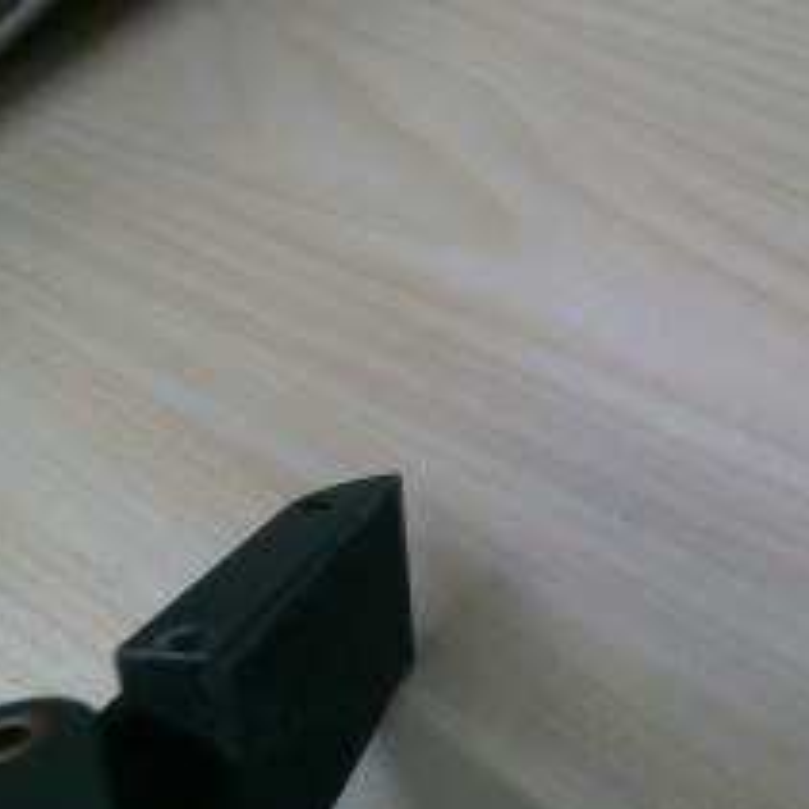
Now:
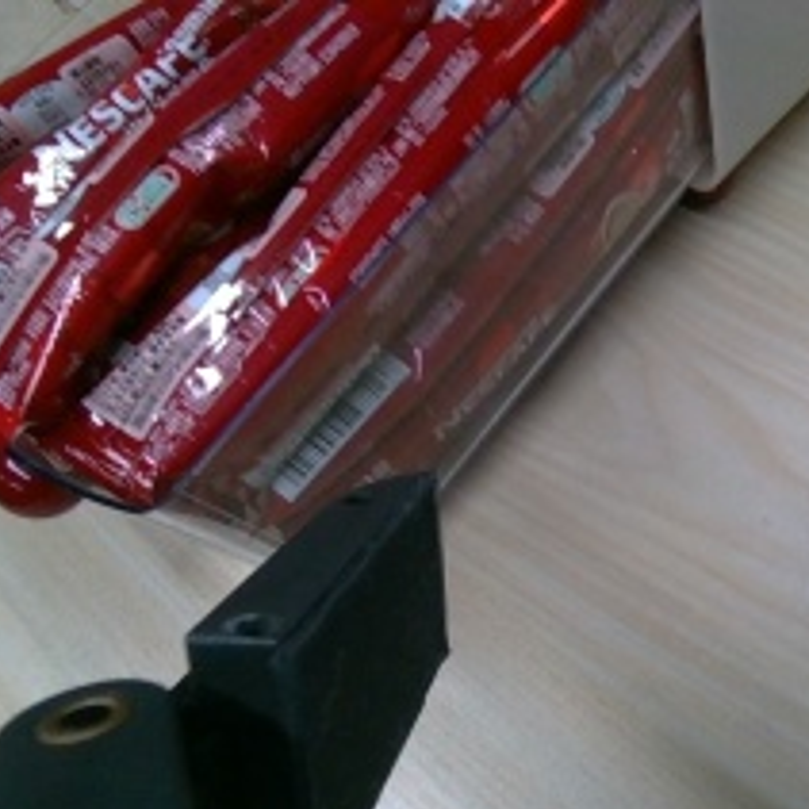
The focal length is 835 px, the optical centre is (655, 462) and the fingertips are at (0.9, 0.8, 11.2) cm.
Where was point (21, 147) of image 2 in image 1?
out of view
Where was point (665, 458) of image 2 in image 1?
[237, 120]
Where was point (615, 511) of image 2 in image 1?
[159, 176]
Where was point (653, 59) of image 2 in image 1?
out of view
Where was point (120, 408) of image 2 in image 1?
out of view
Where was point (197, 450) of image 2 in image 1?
out of view
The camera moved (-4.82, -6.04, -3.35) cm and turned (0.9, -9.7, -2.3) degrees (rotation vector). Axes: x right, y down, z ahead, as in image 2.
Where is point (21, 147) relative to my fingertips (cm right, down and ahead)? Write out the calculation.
Same point in image 1: out of view, so can't triangulate
Depth by eye: about 17.9 cm
Right of the camera: about -13.8 cm
Down from the camera: about -6.8 cm
From the fingertips = (right, down, depth) - fingertips = (-13.8, -6.8, 17.9) - (0.9, 0.8, 11.2) = (-14.7, -7.6, 6.7) cm
Between the fingers? no
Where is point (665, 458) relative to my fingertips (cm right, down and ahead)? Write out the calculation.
Same point in image 1: (237, 120)
Lens distortion: small
With the camera's turn undone = (237, 120) rotated by (-0.9, 9.7, 2.3) degrees = (416, 144)
Parallax in y = 144 - 458 = -314 px
Pixels from centre = 144 - 462 = -318 px
Depth = (focal length * move down - pixels from centre * move ahead) / parallax = (835 * (-6.04) - (-318) * (-3.35)) / (-314) = (-5043.4 - 1065.3) / (-314) = -6108.7 / (-314) = 19.5 cm
Right of the camera = (x - centre x) * depth / focal length = (665 - 655) * 19.5 / 835 = 0.2 cm
Down from the camera = (y - centre y) * depth / focal length = (458 - 462) * 19.5 / 835 = -0.1 cm
From the fingertips = (right, down, depth) - fingertips = (0.2, -0.1, 19.5) - (0.9, 0.8, 11.2) = (-0.7, -0.9, 8.3) cm
Between the fingers? no
